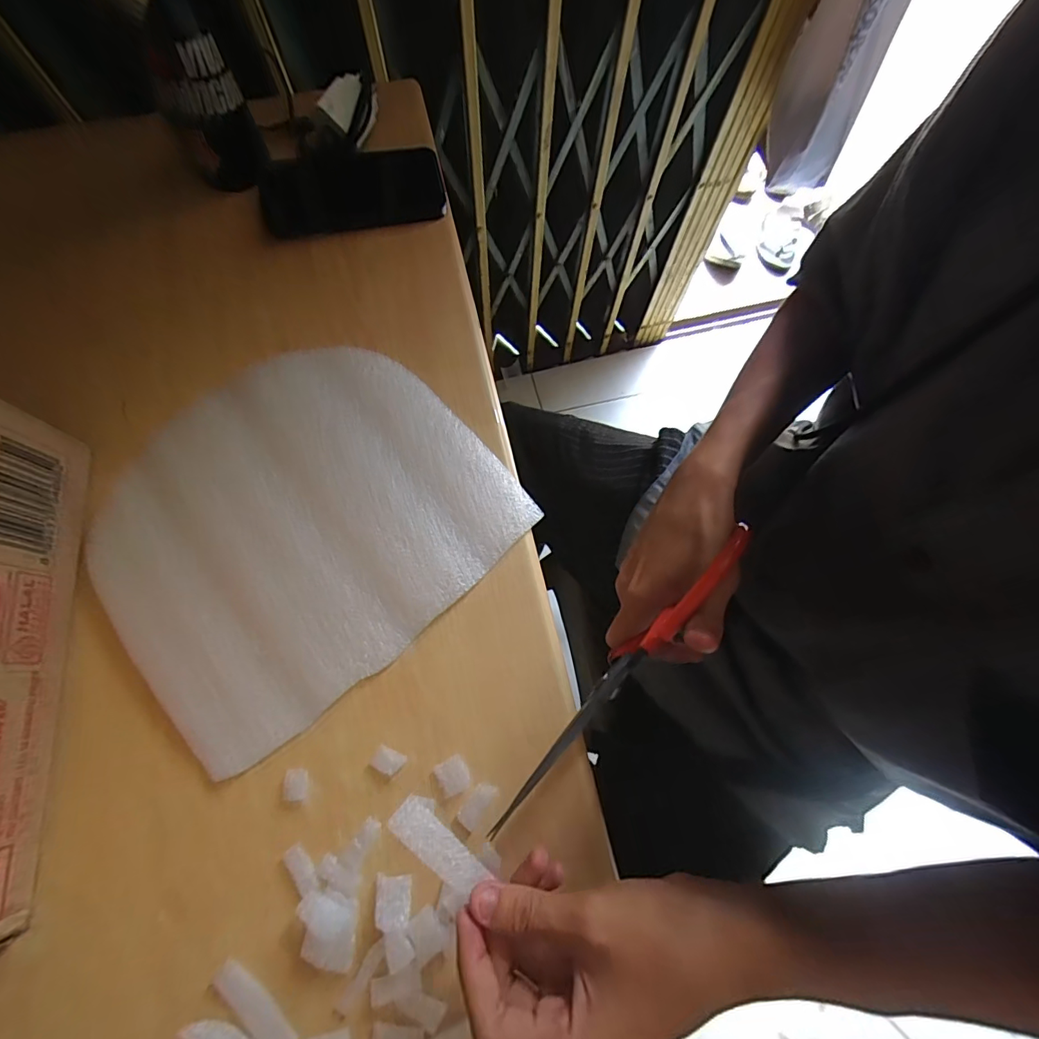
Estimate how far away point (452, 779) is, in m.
0.294
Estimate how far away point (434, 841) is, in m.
0.233
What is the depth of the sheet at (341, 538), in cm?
33.5
